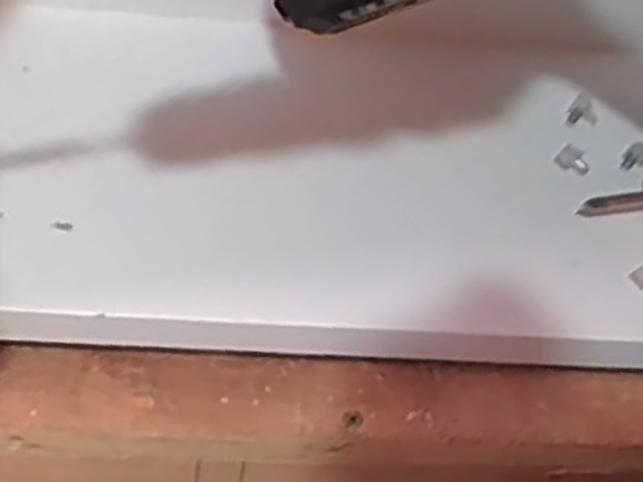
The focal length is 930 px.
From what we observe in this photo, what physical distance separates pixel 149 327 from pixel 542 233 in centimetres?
17.9

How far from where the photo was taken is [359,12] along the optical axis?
360 mm

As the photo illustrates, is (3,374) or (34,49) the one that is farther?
(34,49)

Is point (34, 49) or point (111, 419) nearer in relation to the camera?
point (111, 419)

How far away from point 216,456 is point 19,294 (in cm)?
10.3

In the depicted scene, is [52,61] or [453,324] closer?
[453,324]

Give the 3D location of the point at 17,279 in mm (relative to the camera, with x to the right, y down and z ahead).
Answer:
(-120, 15, 368)

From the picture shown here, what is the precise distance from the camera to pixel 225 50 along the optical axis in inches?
18.97

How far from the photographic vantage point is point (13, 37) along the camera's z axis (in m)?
0.468

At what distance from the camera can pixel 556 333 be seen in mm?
384

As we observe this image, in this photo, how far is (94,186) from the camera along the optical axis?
15.69 inches

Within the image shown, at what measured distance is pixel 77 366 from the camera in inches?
15.25

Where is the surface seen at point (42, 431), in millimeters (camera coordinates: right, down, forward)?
(-109, 74, 370)

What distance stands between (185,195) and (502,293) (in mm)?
141

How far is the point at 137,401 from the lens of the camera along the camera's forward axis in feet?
1.243

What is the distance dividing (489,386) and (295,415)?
0.281 ft

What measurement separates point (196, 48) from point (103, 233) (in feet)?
0.456

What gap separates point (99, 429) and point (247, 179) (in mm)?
120

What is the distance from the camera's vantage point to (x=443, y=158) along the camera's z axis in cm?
43.7

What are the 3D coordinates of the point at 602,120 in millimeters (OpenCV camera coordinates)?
(145, -62, 478)

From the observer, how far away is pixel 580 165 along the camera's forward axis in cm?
44.8
